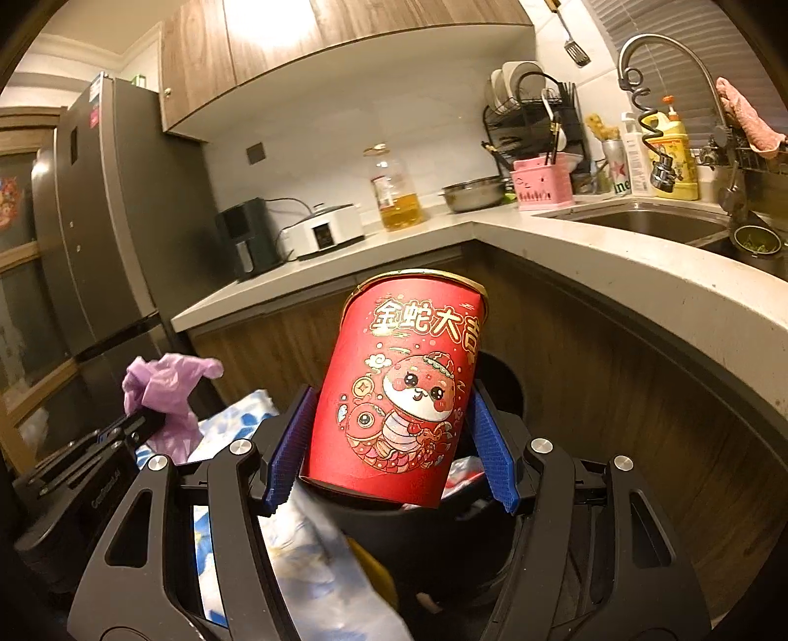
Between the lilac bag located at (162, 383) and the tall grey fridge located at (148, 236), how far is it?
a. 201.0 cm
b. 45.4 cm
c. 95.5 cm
c.

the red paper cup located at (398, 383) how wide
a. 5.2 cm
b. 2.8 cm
a.

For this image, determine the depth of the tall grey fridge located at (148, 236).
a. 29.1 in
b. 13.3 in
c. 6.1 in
a.

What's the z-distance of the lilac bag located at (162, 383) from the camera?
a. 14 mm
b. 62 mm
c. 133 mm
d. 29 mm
c.

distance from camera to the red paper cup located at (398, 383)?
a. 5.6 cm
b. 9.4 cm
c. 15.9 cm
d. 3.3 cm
b.

